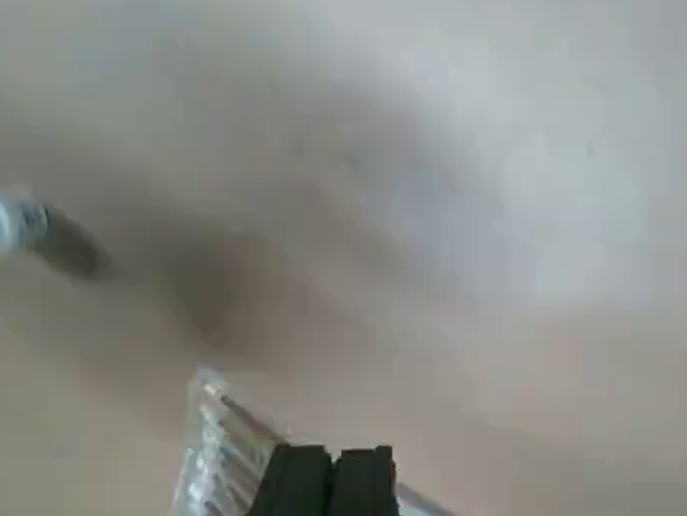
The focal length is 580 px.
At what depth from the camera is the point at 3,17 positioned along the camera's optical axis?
0.360 m

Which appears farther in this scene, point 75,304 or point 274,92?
point 75,304

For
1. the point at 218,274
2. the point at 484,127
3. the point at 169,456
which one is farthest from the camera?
the point at 169,456

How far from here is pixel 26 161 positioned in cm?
37.8

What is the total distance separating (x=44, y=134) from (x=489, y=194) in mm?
277

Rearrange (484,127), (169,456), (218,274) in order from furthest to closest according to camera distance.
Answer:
(169,456), (218,274), (484,127)

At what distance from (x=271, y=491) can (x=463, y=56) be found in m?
0.286

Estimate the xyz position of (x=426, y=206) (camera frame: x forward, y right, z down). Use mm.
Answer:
(359, 51, -31)

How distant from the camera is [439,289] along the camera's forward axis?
369 millimetres

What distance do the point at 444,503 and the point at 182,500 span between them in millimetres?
192

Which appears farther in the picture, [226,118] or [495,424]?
[495,424]

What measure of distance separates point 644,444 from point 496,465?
0.101 metres

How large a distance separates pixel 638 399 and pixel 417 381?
147 mm

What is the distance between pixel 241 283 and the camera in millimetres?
381

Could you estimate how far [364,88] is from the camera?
347 millimetres

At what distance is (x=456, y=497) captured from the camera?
400mm

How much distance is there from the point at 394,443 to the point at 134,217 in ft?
0.751

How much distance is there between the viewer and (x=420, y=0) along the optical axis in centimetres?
33.4

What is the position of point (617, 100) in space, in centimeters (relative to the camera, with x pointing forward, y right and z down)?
(33.4, 15.8, -9.1)

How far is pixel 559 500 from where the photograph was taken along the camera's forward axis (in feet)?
1.290

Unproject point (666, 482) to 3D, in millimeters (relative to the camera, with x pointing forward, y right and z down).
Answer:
(382, 224, 155)

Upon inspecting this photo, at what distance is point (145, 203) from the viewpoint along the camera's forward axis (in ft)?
1.234
